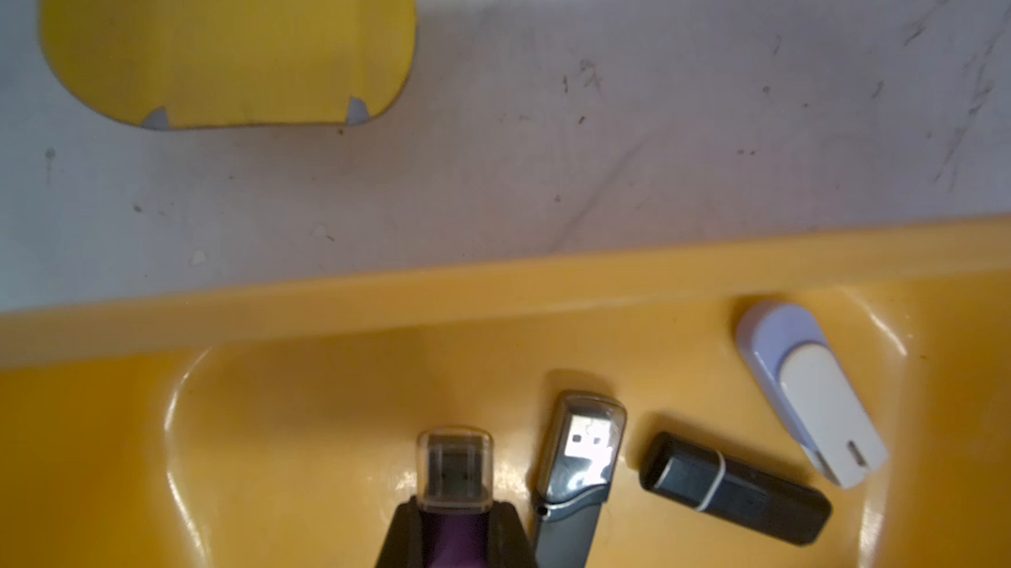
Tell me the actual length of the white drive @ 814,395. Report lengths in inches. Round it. roughly 2 in
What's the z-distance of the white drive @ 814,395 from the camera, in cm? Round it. roughly 11 cm
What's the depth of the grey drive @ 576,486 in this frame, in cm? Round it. roughly 11 cm
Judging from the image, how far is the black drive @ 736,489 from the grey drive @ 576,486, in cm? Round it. roughly 5 cm
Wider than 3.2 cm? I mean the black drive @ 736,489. nope
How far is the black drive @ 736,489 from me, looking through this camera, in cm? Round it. roughly 11 cm
